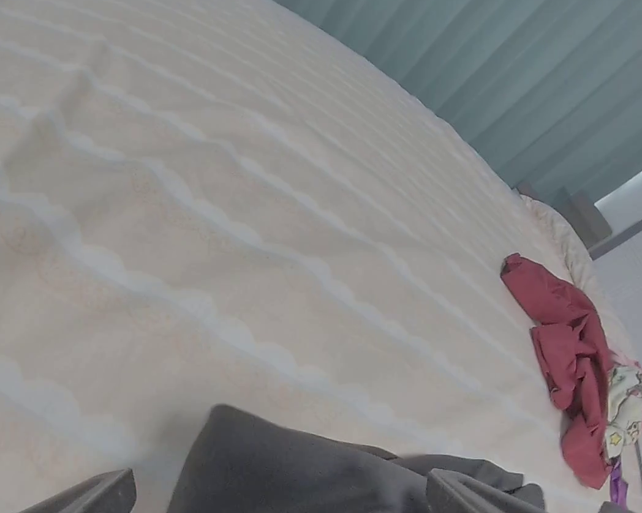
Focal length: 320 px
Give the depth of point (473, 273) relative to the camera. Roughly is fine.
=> Around 17 inches.
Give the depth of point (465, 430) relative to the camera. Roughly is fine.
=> Around 9 inches.
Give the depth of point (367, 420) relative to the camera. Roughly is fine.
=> Around 7 inches.
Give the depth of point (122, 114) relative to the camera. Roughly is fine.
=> Around 9 inches.
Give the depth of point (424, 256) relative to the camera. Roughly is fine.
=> Around 14 inches.
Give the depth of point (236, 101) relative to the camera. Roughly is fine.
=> Around 13 inches.
